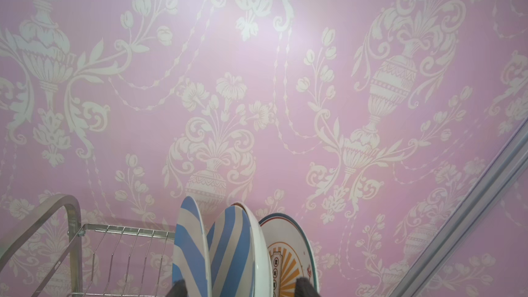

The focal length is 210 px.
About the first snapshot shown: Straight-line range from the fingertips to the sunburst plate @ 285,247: 22 centimetres.
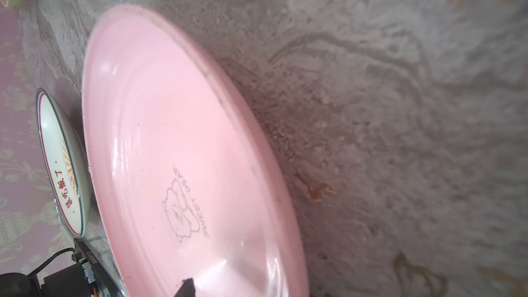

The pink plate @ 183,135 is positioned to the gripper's left.
